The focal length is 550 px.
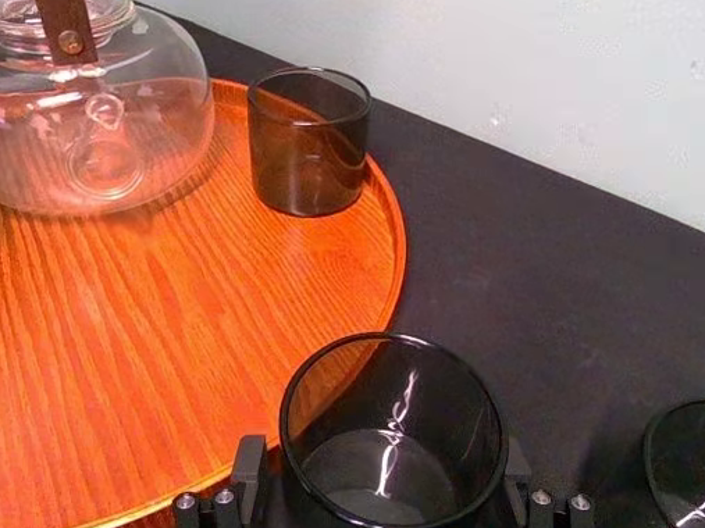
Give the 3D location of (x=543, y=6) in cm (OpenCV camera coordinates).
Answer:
(11.8, -15.9, 34.2)

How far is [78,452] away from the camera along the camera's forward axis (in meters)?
0.197

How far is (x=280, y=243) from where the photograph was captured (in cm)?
29.4

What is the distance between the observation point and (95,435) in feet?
0.666

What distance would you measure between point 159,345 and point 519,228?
21.0 centimetres

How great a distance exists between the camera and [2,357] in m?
0.226

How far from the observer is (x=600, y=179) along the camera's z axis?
372 mm

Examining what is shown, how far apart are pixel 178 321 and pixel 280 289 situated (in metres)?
0.050

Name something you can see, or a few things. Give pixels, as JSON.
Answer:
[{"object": "glass", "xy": [391, 432]}]

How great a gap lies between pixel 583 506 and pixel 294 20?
0.437 metres

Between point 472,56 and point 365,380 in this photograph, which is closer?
point 365,380

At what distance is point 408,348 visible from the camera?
0.186 metres

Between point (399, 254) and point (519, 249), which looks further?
point (519, 249)

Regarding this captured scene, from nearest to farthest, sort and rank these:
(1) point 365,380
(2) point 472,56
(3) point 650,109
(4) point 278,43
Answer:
(1) point 365,380, (3) point 650,109, (2) point 472,56, (4) point 278,43

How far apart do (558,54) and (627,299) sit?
166 mm

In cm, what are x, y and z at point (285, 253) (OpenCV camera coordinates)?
(-3.5, -0.5, 28.8)

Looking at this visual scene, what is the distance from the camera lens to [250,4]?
1.611 feet

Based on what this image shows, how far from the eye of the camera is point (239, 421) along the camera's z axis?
0.693ft
